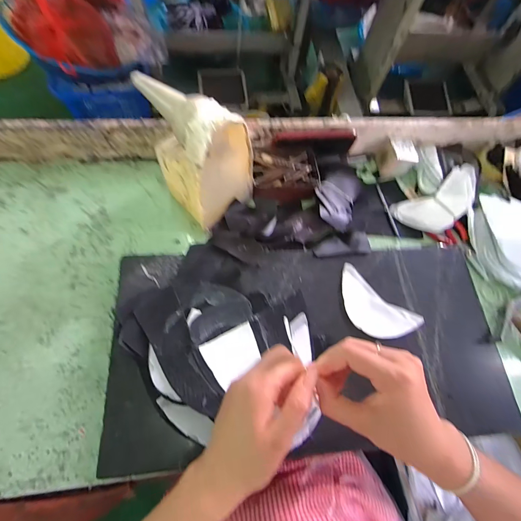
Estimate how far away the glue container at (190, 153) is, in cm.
47.2
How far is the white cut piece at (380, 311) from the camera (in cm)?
47.5
